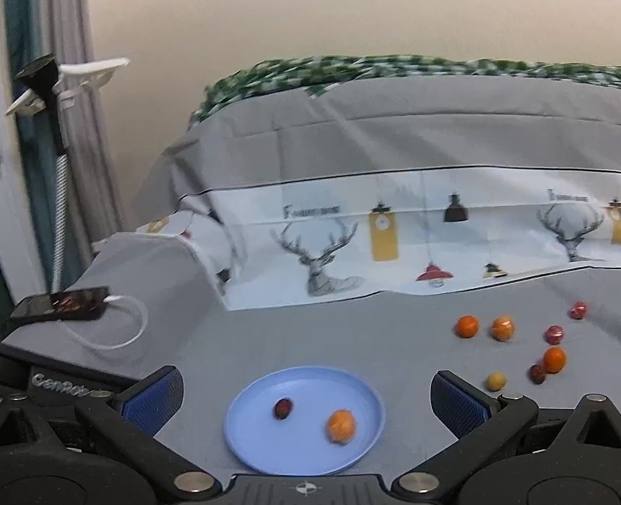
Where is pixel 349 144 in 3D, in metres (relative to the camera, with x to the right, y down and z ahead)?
(0.086, -0.239, 0.822)

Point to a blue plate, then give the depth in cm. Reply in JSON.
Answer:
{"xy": [255, 455], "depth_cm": 40.6}

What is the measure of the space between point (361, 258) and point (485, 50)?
660 mm

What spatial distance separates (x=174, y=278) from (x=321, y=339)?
0.908 ft

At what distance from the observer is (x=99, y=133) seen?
105.8 centimetres

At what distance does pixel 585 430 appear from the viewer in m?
0.064

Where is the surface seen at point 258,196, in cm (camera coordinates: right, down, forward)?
(-11.7, -12.8, 85.7)

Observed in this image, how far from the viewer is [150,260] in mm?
632

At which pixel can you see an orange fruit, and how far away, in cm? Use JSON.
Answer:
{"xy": [342, 426], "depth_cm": 41.7}

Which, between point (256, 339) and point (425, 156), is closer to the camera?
point (256, 339)

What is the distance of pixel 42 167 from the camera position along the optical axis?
86.1 centimetres

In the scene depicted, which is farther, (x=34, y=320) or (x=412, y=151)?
(x=412, y=151)

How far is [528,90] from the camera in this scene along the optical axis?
74.0 cm

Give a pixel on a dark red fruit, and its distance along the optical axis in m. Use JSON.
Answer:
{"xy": [283, 408], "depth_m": 0.468}

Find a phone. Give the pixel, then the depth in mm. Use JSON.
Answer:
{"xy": [64, 303], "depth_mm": 465}

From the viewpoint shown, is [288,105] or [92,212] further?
[92,212]

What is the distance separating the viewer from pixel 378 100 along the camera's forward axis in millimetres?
807

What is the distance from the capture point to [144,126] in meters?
1.068

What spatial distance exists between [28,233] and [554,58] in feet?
5.312

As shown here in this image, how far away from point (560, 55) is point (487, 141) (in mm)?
434

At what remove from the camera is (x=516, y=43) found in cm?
81.4
